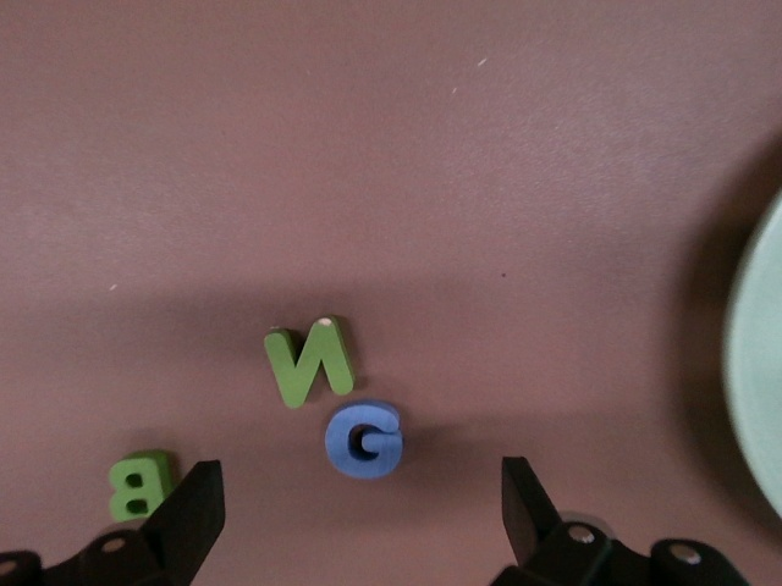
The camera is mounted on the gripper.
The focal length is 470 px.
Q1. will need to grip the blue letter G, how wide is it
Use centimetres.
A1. 3.1 centimeters

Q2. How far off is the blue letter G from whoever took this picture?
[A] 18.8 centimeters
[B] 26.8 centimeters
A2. A

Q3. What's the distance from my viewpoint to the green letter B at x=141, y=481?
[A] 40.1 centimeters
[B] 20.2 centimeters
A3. B

